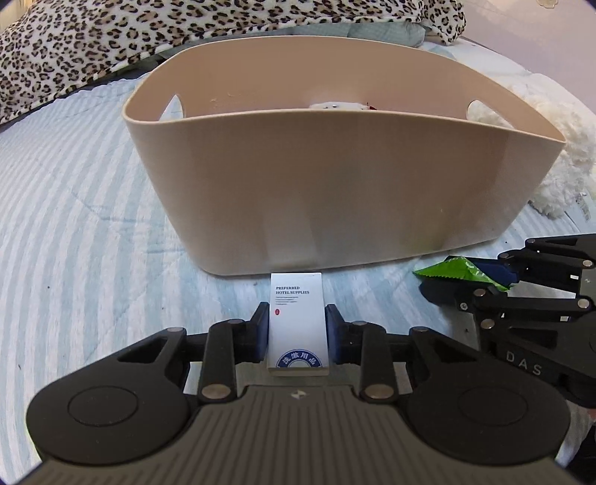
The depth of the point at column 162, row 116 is 0.153 meters.
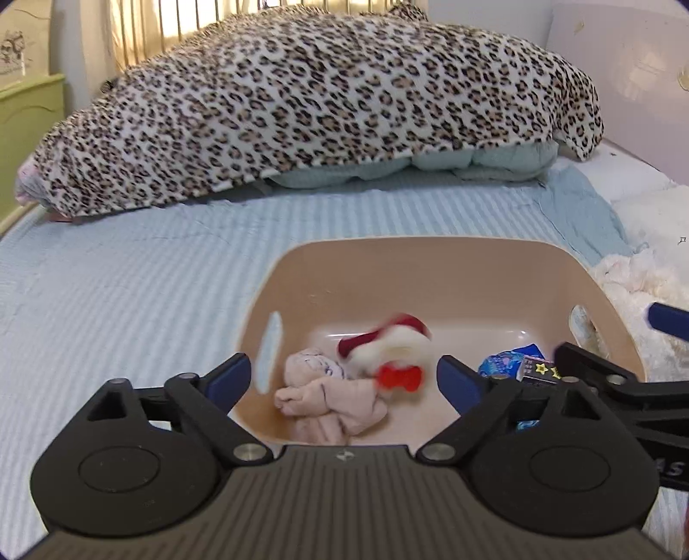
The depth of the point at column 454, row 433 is 0.066 meters.
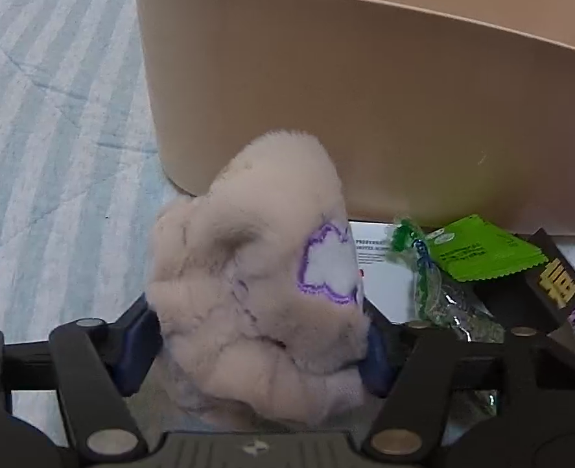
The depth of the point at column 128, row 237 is 0.200 meters.
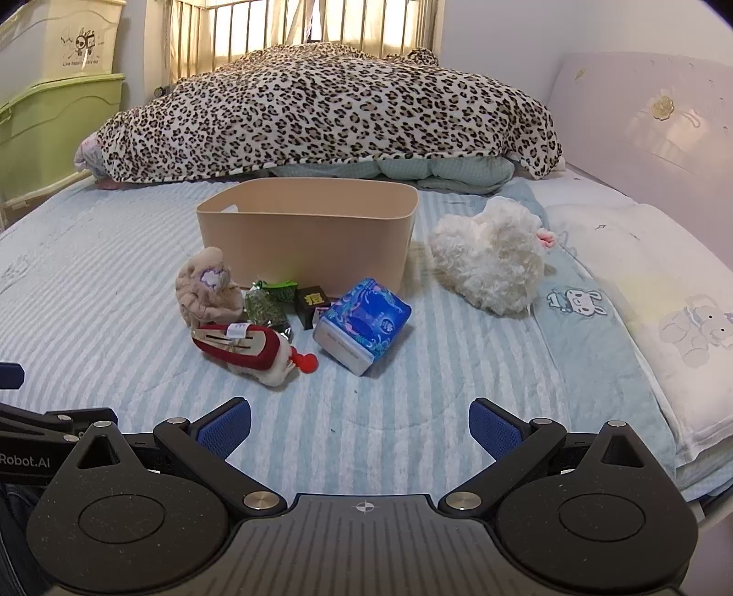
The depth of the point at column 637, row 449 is 0.064 meters.
